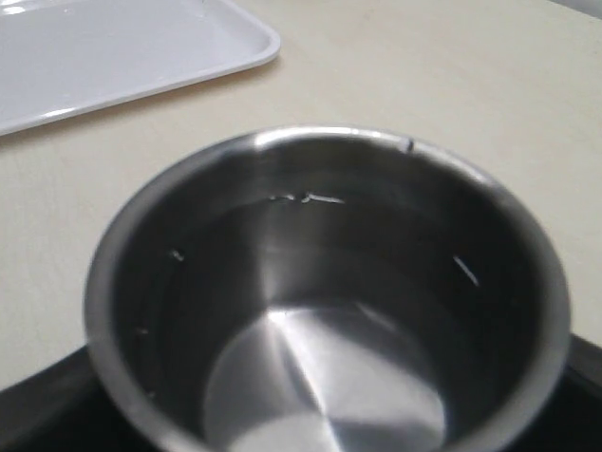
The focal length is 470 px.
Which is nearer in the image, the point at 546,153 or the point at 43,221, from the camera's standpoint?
the point at 43,221

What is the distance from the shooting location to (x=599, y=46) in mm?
339

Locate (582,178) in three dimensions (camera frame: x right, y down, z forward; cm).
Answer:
(13.9, -2.4, 23.3)

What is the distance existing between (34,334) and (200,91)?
164 millimetres

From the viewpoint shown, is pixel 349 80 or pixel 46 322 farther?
pixel 349 80

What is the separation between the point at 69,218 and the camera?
0.643 ft

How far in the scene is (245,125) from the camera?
0.249 metres

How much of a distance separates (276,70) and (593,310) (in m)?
0.213

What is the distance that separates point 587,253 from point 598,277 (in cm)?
1.3

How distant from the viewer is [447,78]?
0.296m

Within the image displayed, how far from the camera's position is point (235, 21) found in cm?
31.8

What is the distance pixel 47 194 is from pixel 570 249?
22.5 centimetres

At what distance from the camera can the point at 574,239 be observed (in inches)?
8.00

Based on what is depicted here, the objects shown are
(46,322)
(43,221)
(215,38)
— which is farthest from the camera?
(215,38)

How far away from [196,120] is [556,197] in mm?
184

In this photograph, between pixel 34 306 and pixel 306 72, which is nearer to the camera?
pixel 34 306

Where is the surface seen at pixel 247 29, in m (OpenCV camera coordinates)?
(-0.036, -0.131, 0.309)

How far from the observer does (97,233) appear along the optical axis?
0.191m

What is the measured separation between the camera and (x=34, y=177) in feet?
0.697

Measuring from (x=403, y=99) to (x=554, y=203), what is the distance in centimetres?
10.4

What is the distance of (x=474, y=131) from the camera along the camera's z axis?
0.257m

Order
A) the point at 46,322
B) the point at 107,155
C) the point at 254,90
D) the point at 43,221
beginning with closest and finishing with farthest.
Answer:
the point at 46,322, the point at 43,221, the point at 107,155, the point at 254,90

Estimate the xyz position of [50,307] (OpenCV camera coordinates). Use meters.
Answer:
(-0.088, 0.028, 0.166)
